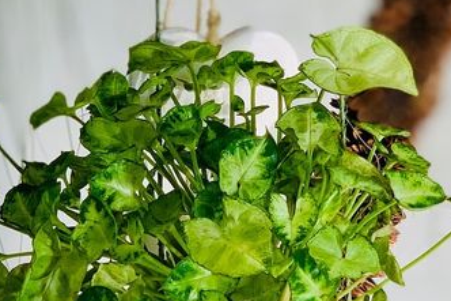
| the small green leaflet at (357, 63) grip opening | 2 centimetres |
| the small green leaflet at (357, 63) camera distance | 57 centimetres |
